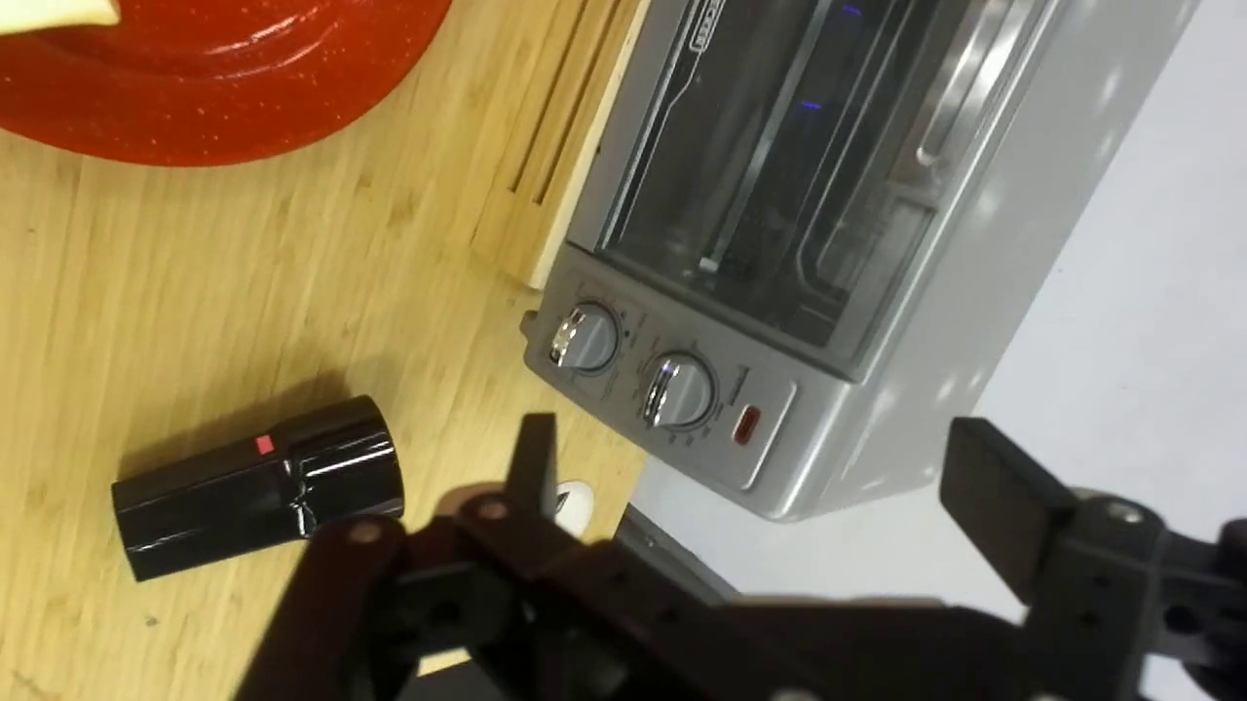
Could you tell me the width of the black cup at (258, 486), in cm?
roughly 5.9 cm
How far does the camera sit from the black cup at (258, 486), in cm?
roughly 37.7 cm
